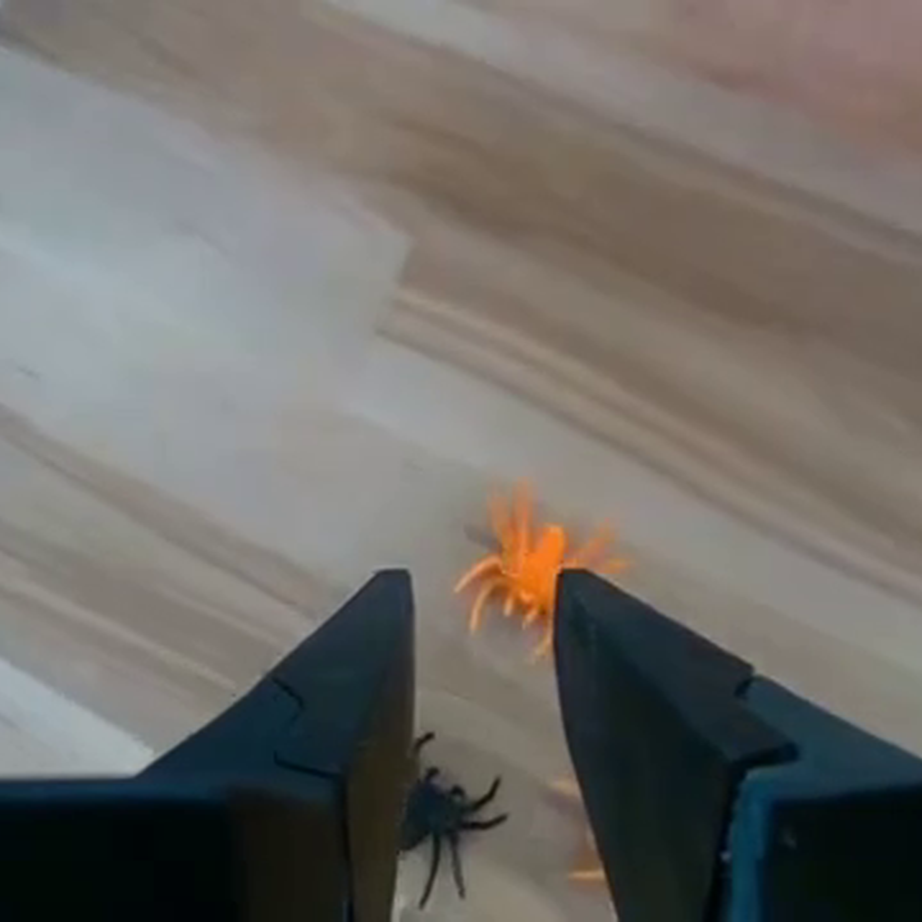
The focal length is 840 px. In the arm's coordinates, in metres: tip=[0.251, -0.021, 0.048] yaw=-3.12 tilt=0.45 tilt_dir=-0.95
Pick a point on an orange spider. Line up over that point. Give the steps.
Orange spider: pixel (526, 562)
Where the gripper would land: (550, 558)
Offset right in the picture: about -0.005 m
Offset up in the picture: about -0.001 m
Picture right, in the arm's axes = (cos(yaw), sin(yaw)) = (cos(-3.12), sin(-3.12)) = (-1.000, -0.022)
Picture up, in the arm's axes = (-sin(yaw), cos(yaw)) = (0.022, -1.000)
Move = offset right * picture right + offset up * picture up = -0.005 * (-1.000, -0.022) + (-0.001) * (0.022, -1.000) = (0.005, 0.001) m
New position = tip + move = (0.251, -0.021) + (0.005, 0.001) = (0.256, -0.020) m
Distance to move = sqrt(0.005^2 + 0.001^2) = 0.005 m
Lined up before the move (within 0.02 m)? 0.005 < 0.02, so yes
